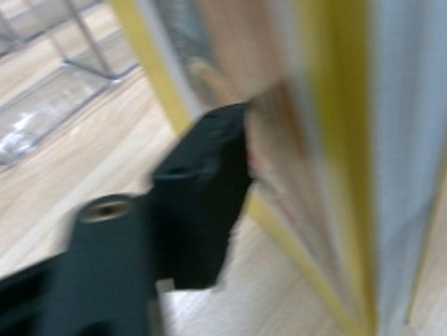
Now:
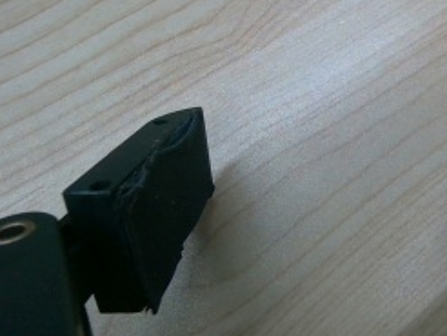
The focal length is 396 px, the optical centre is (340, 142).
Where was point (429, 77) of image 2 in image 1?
out of view
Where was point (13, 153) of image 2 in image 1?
out of view
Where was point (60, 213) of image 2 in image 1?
on the gripper
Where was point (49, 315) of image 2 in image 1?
on the gripper
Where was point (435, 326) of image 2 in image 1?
out of view
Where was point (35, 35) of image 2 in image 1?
out of view
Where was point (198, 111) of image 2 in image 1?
on the gripper
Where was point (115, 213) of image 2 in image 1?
on the gripper
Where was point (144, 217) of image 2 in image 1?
on the gripper
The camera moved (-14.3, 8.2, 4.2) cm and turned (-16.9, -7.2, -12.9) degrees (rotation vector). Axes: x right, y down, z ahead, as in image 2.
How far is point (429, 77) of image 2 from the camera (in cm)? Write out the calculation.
In image 1: out of view, so can't triangulate
Depth ≈ 11.6 cm
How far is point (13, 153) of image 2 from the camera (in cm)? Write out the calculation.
In image 1: out of view, so can't triangulate
Depth ≈ 10.5 cm
